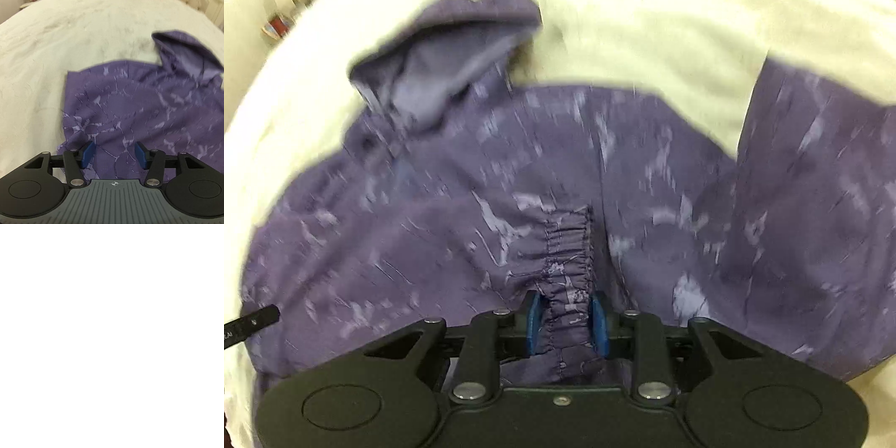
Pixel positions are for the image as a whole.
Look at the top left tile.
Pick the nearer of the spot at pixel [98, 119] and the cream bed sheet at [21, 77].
the spot at pixel [98, 119]
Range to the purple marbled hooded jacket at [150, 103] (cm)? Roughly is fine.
approximately 19 cm
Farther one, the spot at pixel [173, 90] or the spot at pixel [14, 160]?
the spot at pixel [173, 90]
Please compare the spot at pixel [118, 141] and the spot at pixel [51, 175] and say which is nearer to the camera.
the spot at pixel [51, 175]
